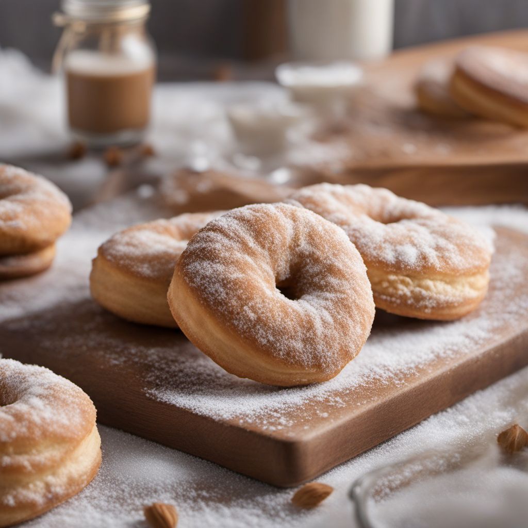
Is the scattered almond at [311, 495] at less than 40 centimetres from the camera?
No
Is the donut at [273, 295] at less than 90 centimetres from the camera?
Yes
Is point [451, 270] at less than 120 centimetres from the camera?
Yes
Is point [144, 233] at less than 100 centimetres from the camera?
Yes
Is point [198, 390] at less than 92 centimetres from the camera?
Yes
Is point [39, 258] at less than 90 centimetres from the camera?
Yes
